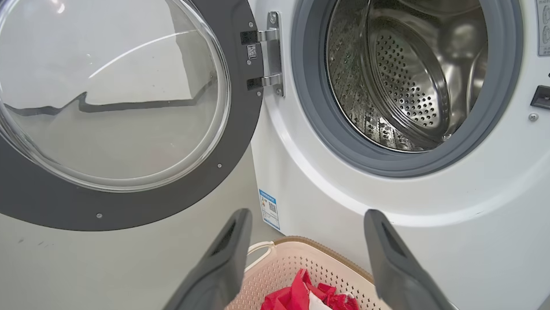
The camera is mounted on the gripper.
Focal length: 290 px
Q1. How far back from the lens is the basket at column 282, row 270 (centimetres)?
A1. It's 53.6 cm away.

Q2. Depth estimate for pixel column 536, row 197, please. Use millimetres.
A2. I'd estimate 264 mm.

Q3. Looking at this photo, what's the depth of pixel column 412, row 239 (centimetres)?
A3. It's roughly 39.9 cm from the lens.

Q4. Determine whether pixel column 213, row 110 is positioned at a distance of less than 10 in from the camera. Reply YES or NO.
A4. NO.

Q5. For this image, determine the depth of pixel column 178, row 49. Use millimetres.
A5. 385 mm, roughly.

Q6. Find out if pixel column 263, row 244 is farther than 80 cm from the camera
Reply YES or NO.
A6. NO.

